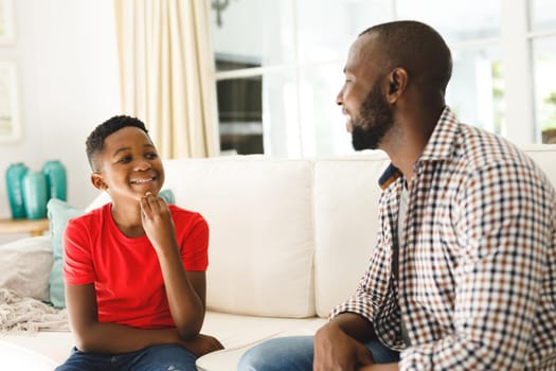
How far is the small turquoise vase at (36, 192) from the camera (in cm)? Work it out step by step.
Opposite edges: (33, 170), (36, 219)
Real span ≈ 25.2 cm
Span in pixels = √((36 - 33)² + (219 - 170)²) = 49 px
Focal length ≈ 710 px
Distance = focal length × real span / span in pixels = 710 × 25.2 / 49 = 365.1 cm
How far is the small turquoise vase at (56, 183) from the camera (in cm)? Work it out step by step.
Opposite edges: (52, 160), (58, 199)
Real span ≈ 20.9 cm
Span in pixels = √((58 - 52)² + (199 - 160)²) = 39 px
Distance = focal length × real span / span in pixels = 710 × 20.9 / 39 = 380.5 cm
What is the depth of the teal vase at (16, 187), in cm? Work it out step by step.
Opposite edges: (17, 162), (14, 219)
Real span ≈ 29.8 cm
Span in pixels = √((17 - 14)² + (219 - 162)²) = 57 px
Distance = focal length × real span / span in pixels = 710 × 29.8 / 57 = 371.2 cm
